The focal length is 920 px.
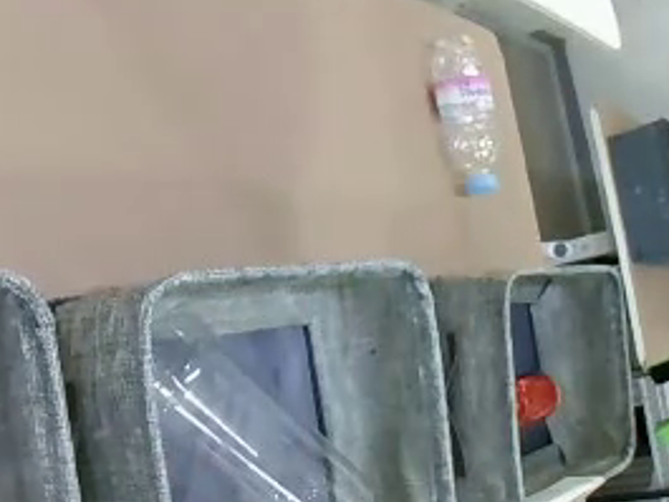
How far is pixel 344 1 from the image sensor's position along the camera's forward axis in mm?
868

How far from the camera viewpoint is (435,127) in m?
0.951

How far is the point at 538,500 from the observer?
821mm

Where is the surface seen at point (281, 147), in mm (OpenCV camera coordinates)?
(-43, -85, 743)

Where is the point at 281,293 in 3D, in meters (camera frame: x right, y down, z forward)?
(-0.037, 0.030, 0.644)

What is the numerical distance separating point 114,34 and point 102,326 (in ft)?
0.809

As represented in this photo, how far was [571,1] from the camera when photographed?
4.612 feet

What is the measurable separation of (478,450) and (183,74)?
1.319ft

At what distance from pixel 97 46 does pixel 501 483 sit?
0.486m

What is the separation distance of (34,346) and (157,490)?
0.101 meters

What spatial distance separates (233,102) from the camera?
0.709 meters

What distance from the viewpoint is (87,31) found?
0.602m

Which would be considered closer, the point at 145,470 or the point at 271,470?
the point at 145,470

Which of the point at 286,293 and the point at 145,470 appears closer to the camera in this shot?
the point at 145,470

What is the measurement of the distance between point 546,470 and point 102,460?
0.612m

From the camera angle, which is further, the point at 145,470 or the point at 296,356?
the point at 296,356

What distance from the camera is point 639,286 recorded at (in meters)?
1.866

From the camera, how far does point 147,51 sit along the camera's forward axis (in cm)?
64.4

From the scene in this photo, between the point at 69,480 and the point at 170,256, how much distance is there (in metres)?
0.245

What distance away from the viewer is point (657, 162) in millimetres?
1879

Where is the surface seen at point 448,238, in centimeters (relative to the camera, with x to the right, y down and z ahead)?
(11.4, -1.4, 92.0)
